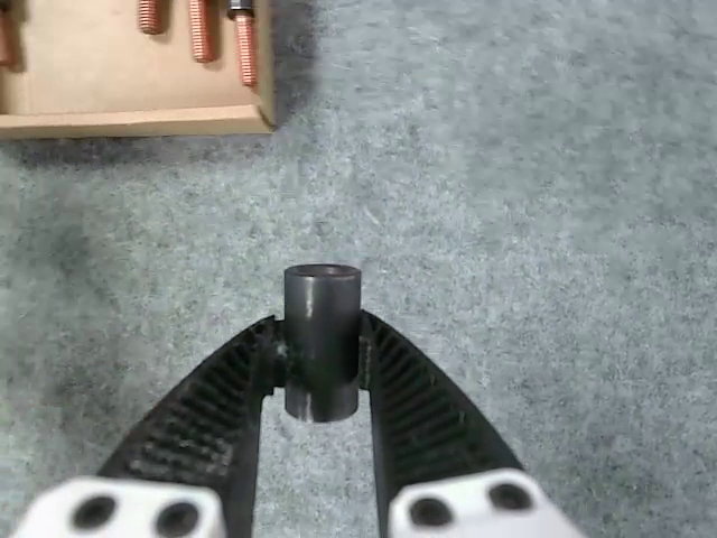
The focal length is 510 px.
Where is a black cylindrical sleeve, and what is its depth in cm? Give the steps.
Pixel: (322, 319)
Edges: (320, 263), (320, 421)
Size in pixels = 421 − 263 = 158 px
Real size ≈ 3.9 cm
Depth = focal length × real size ÷ size in pixels = 510 × 3.9 ÷ 158 = 12.6 cm
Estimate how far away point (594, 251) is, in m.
0.25
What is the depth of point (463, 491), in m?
0.08
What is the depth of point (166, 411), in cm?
9.6
